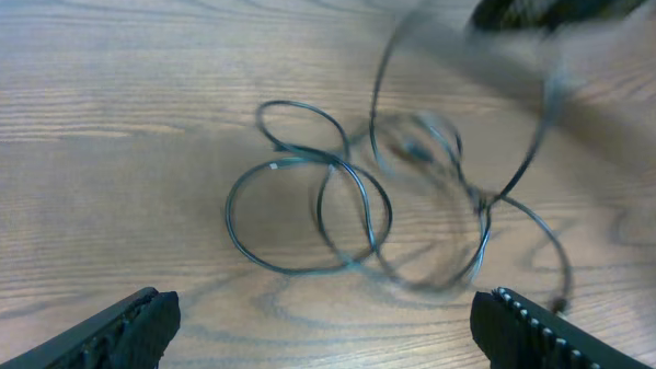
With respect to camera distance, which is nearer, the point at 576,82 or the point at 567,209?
the point at 567,209

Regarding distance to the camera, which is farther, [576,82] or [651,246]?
[576,82]

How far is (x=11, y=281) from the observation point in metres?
0.334

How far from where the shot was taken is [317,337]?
1.150ft

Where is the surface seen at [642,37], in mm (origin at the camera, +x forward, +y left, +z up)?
(666, -595, 278)

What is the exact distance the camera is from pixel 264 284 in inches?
14.43

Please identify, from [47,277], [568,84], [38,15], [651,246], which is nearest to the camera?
[47,277]

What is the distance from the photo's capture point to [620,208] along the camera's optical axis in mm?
476

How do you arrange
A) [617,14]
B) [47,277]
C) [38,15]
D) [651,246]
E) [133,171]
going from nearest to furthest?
1. [617,14]
2. [47,277]
3. [133,171]
4. [651,246]
5. [38,15]

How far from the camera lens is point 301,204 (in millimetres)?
413

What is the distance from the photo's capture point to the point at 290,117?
46.6cm

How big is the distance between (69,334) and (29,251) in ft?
1.227

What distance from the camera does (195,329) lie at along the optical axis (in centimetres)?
33.8

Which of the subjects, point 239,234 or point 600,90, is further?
point 600,90

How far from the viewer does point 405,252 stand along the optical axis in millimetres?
404

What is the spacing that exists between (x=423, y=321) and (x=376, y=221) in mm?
118

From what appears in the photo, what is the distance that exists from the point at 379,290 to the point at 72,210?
0.336 m

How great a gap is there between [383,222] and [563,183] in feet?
0.881

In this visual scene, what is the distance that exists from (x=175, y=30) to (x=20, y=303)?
38.5cm

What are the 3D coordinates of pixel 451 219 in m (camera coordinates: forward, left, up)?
(0.432, -0.150, -0.043)

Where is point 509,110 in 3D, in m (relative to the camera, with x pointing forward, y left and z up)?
(0.531, -0.273, 0.112)

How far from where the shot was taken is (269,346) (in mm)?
341

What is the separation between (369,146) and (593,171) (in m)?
0.325
